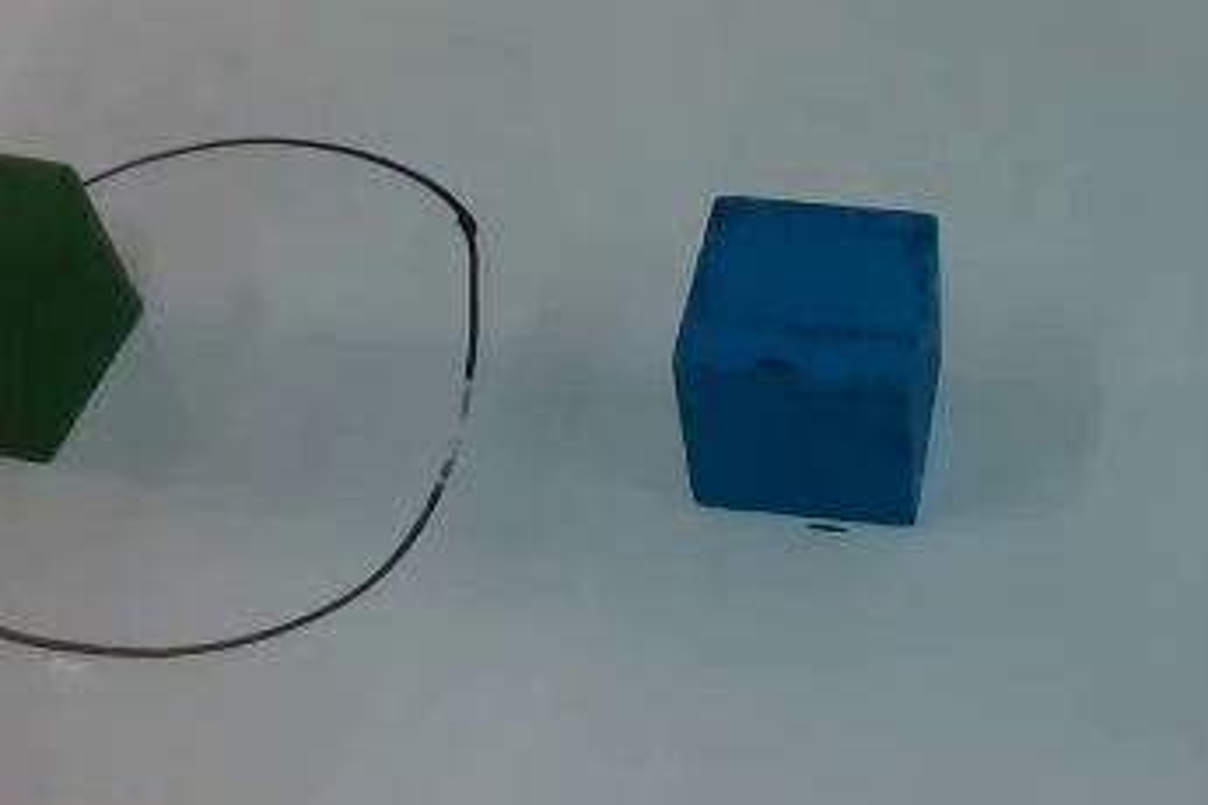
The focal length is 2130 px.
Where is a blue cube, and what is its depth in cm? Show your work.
Location: (807, 365)
Edges: (793, 512), (822, 206)
Span in pixels = √((822 − 793)² + (512 − 206)²) = 307 px
True span ≈ 6.7 cm
Depth = focal length × true span / span in pixels = 2130 × 6.7 / 307 = 46.5 cm
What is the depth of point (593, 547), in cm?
46.5
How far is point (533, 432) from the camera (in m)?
0.486
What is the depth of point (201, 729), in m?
0.439
